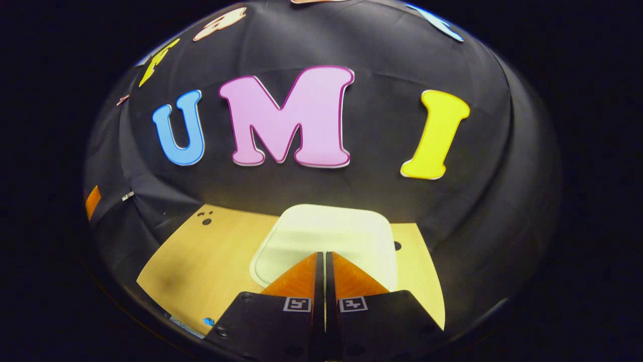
<question>What distance separates the spot at (x=277, y=134) from the bench at pixel (x=200, y=261)?</question>
<answer>560 mm.</answer>
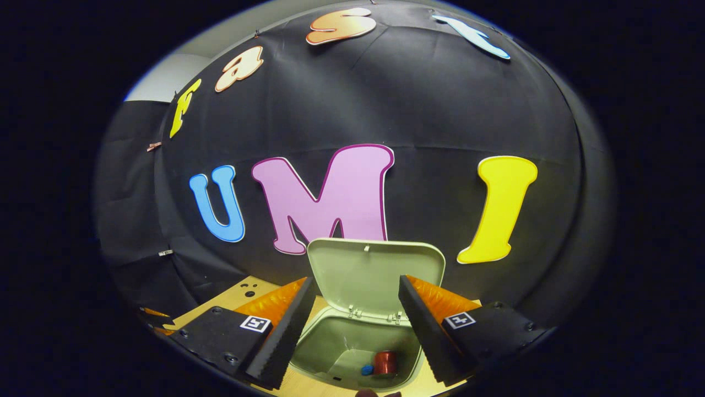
<question>What distance separates the lid at pixel (x=374, y=267) from the spot at (x=283, y=258)?</question>
<answer>395 mm.</answer>
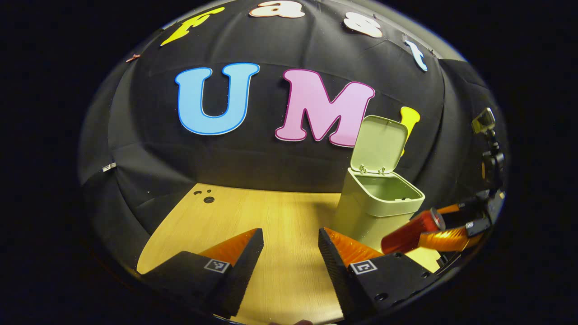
<question>What distance separates the tabletop at pixel (x=271, y=212) from the bin at pixel (x=361, y=216)?</question>
<answer>370 mm.</answer>
